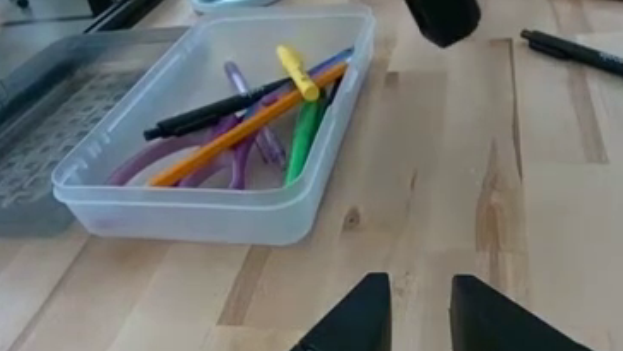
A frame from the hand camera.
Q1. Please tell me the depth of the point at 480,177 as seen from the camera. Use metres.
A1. around 0.283 metres

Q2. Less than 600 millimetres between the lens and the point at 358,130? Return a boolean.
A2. true

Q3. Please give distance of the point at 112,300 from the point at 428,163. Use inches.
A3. around 6.9 inches

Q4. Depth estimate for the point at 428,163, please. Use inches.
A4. around 11.9 inches

